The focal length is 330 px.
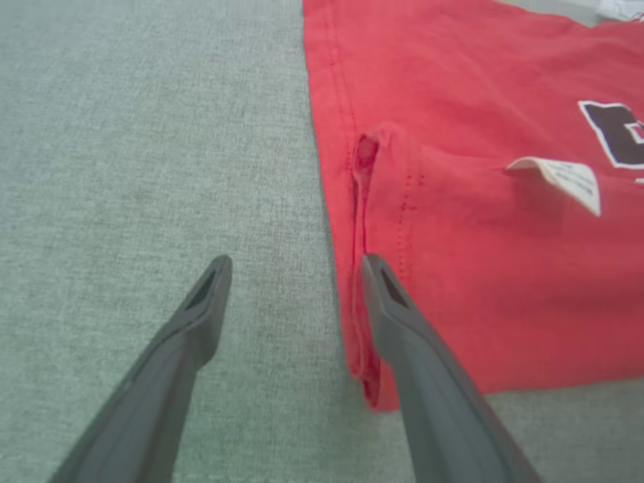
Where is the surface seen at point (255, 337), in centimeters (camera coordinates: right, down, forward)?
(-2.2, 3.2, 10.5)

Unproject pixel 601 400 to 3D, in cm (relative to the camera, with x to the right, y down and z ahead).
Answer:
(10.0, 5.7, 11.7)

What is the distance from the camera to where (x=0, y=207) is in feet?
0.358

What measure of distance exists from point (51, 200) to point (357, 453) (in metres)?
0.140

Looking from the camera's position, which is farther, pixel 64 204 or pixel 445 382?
pixel 64 204

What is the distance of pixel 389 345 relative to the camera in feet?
0.279

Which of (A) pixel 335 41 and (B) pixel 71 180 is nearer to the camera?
(B) pixel 71 180

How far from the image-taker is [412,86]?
0.173 meters

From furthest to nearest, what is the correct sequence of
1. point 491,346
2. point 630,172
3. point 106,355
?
point 630,172, point 491,346, point 106,355

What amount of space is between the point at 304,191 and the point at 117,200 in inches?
2.87

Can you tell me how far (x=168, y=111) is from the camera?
14.3 centimetres

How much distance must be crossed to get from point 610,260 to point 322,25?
0.186m

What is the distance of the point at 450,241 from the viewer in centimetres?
12.7

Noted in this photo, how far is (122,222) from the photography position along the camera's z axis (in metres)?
0.115

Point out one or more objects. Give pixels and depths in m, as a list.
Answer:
- white label (567,181): 0.122 m

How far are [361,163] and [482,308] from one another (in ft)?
0.234

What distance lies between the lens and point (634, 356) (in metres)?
0.127

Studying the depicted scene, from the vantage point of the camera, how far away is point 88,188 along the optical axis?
119 mm
